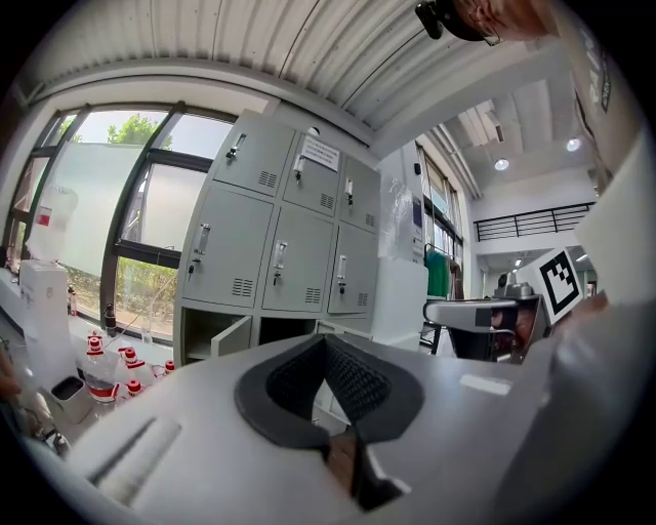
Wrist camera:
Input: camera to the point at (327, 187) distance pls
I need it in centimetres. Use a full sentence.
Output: The z-distance from the camera to the point at (327, 187) is 73.8 cm.
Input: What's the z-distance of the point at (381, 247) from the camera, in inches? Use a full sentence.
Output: Measured from the camera, the point at (381, 247) is 37.7 in away.
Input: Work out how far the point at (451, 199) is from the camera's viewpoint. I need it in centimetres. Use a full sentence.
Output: The camera sees the point at (451, 199) at a depth of 448.4 cm.
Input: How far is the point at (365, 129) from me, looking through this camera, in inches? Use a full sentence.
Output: The depth of the point at (365, 129) is 60.3 in.
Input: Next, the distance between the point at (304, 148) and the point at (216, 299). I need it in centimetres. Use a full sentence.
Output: Measured point to point, the point at (304, 148) and the point at (216, 299) are 79.7 cm apart.
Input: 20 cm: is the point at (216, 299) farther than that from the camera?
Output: yes
